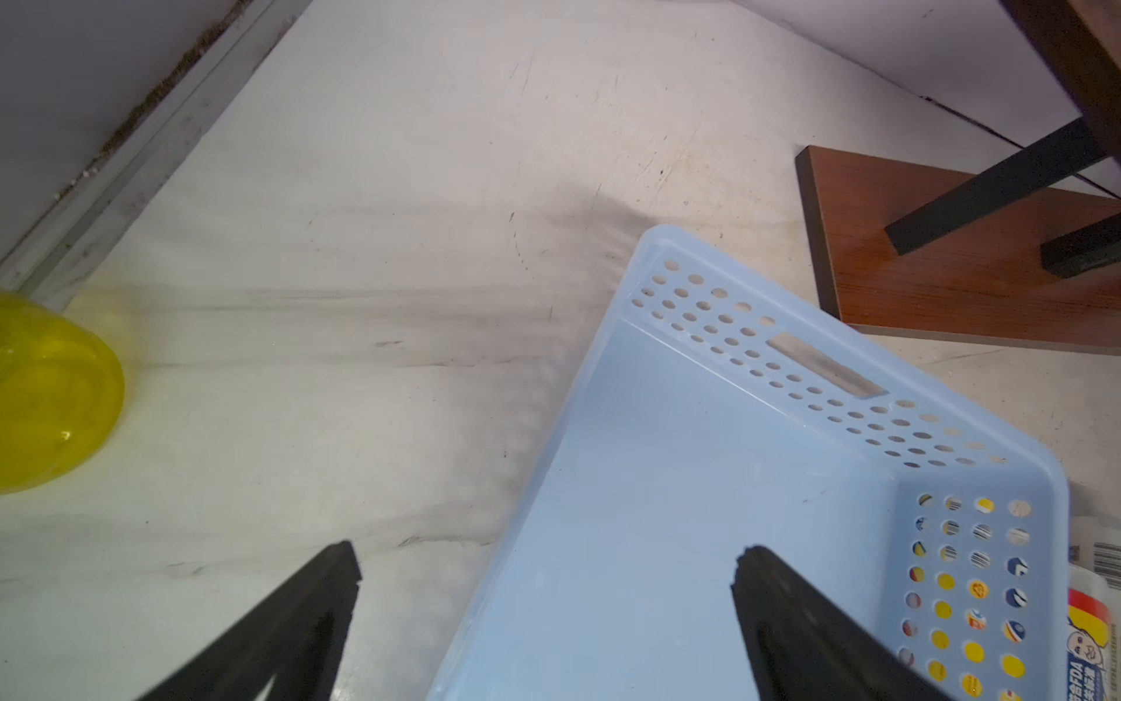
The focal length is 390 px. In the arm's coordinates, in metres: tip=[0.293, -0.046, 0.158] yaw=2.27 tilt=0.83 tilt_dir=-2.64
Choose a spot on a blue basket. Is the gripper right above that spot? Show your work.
Blue basket: at (745, 427)
Going straight down, the gripper lands at: (503, 524)
Gap right in the picture ≈ 0.163 m
Gap up in the picture ≈ 0.055 m
Picture right, in the arm's axes = (cos(yaw), sin(yaw)) = (cos(2.27), sin(2.27)) = (-0.644, 0.765)
Picture up, in the arm's axes = (-sin(yaw), cos(yaw)) = (-0.765, -0.644)
Move = gap right × picture right + gap up × picture up = 0.163 × (-0.644, 0.765) + 0.055 × (-0.765, -0.644) = (-0.147, 0.089) m
Target = tip + move = (0.293, -0.046) + (-0.147, 0.089) = (0.146, 0.043) m
Length of the move = √((-0.147)² + 0.089²) = 0.172 m
Lined up (within 0.02 m)? 0.172 ≥ 0.02, so no
